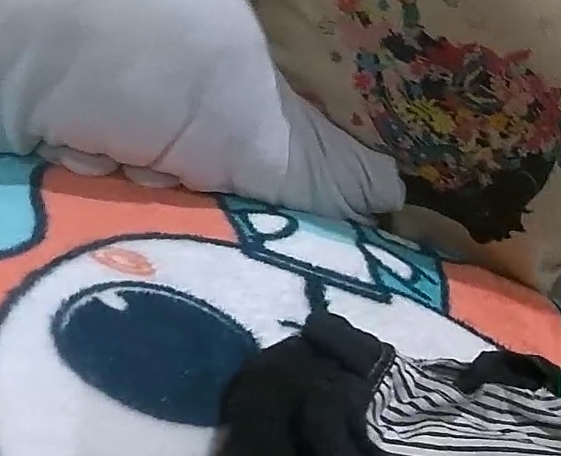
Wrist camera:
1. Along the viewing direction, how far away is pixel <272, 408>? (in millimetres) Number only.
184
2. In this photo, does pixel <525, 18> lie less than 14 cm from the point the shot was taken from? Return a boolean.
False
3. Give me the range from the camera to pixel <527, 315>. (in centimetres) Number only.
38
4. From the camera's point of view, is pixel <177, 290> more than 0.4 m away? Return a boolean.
False
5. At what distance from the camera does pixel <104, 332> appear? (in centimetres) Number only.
23
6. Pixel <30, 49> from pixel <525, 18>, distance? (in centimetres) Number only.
29
